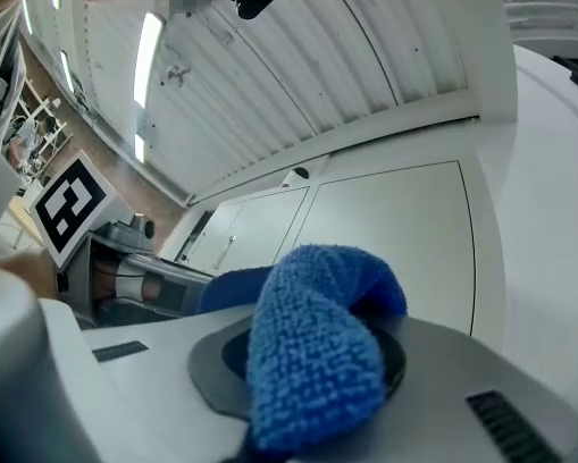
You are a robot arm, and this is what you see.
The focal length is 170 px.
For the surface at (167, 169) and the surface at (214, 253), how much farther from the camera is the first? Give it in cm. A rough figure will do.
343
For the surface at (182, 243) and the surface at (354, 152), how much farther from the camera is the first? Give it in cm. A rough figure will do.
308
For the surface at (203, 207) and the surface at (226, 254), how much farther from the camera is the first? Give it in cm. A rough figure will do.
387
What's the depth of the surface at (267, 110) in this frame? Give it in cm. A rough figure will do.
139
